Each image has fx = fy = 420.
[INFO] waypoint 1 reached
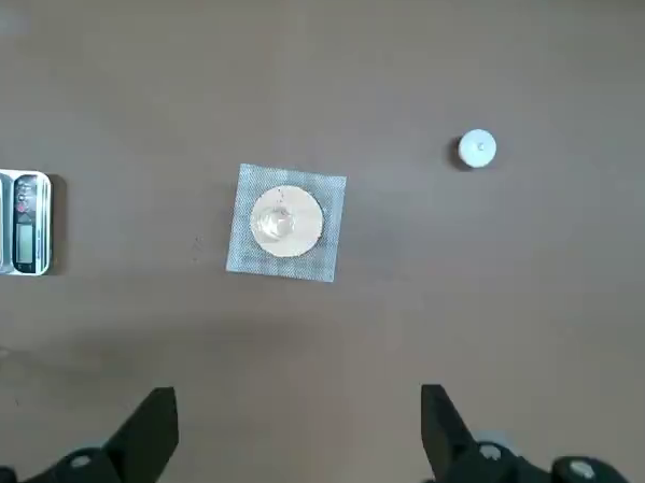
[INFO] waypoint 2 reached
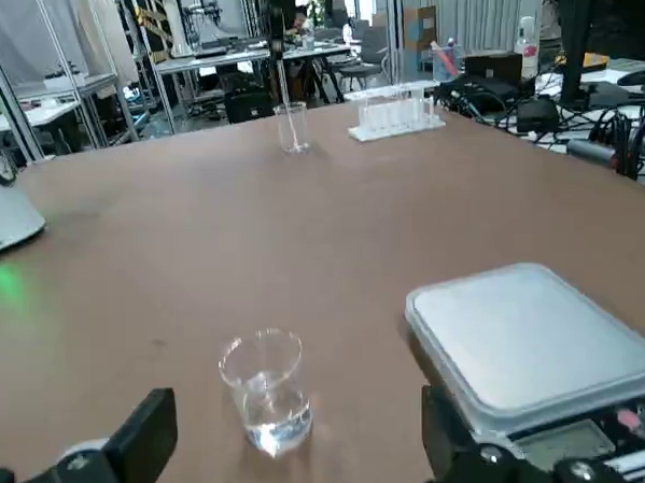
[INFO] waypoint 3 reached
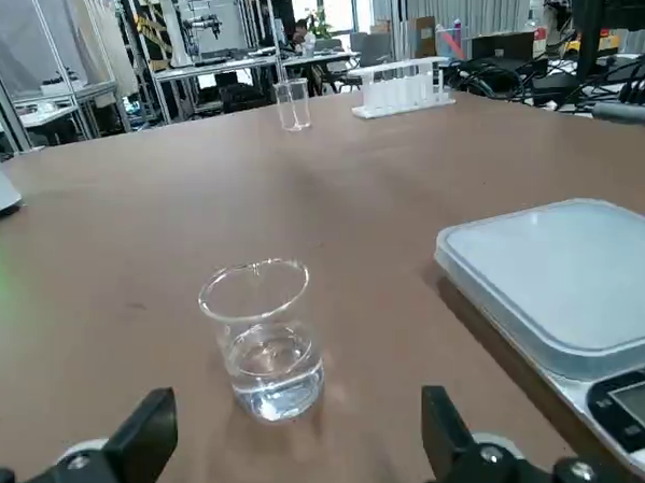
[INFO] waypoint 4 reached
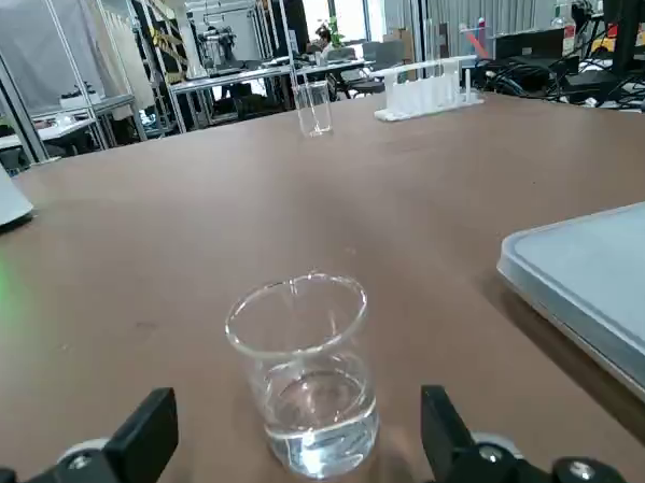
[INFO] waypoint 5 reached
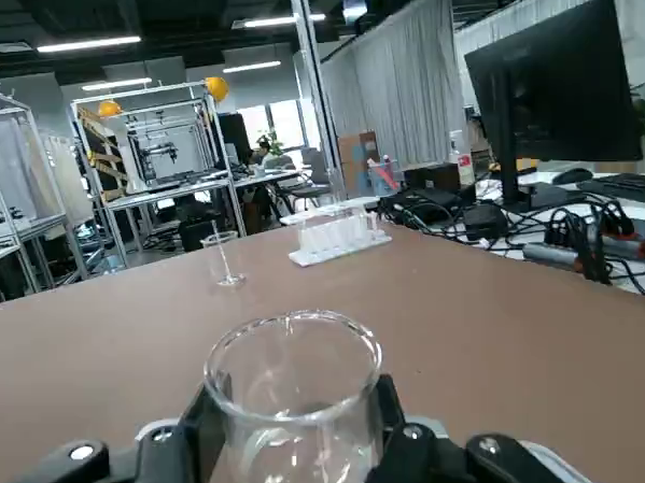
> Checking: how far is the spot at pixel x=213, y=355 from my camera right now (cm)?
Its depth is about 15.1 cm.
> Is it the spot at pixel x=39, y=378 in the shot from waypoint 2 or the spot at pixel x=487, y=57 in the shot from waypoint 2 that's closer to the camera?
the spot at pixel x=39, y=378 in the shot from waypoint 2
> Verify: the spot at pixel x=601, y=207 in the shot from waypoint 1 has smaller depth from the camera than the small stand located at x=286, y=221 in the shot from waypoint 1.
Nope.
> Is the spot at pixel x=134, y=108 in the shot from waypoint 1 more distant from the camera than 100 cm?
Nope.
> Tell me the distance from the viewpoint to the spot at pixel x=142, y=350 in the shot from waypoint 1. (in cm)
Its depth is about 61.7 cm.
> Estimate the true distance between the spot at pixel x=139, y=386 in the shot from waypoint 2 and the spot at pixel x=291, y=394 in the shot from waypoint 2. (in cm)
~16.6 cm
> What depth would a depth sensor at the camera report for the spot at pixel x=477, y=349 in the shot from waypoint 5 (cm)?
It's roughly 44.9 cm from the lens.
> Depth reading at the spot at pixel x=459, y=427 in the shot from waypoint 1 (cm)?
The camera is 11.0 cm from the spot at pixel x=459, y=427 in the shot from waypoint 1.
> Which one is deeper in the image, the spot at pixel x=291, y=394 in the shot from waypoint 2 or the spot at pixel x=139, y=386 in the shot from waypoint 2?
That's the spot at pixel x=139, y=386 in the shot from waypoint 2.
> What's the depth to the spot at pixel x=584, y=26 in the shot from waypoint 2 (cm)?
101.0 cm.
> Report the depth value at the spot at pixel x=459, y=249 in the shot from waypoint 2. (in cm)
Roughly 50.9 cm from the viewpoint.
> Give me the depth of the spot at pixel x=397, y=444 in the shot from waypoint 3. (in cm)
Around 20.1 cm.
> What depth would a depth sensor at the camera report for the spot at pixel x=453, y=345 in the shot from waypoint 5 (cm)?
Depth: 46.5 cm.
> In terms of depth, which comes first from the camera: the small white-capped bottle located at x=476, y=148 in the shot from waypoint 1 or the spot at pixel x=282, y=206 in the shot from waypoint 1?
Looks like the spot at pixel x=282, y=206 in the shot from waypoint 1.
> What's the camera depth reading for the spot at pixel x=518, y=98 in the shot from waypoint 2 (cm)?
103.0 cm, roughly.
